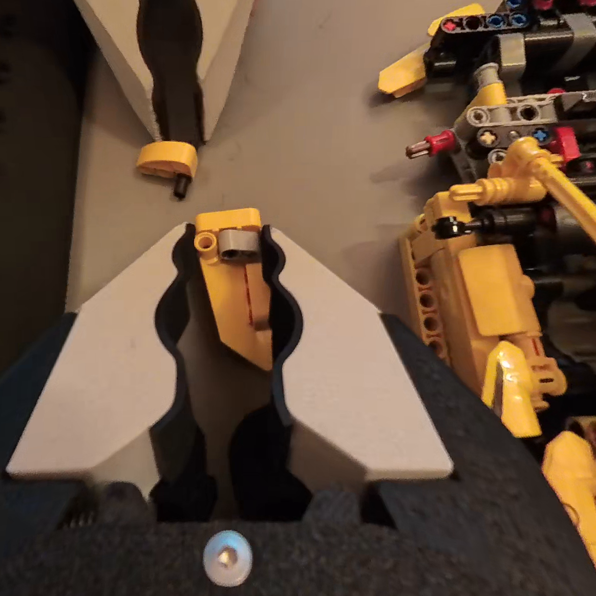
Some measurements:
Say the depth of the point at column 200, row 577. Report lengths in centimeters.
About 4.9 cm.
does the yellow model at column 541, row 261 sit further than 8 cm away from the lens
yes
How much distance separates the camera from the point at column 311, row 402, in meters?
It's about 0.076 m away.
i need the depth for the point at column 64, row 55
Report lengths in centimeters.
Its depth is about 14.8 cm.
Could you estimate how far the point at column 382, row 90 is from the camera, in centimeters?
Close to 16.4 cm.
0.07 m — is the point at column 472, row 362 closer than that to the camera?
no
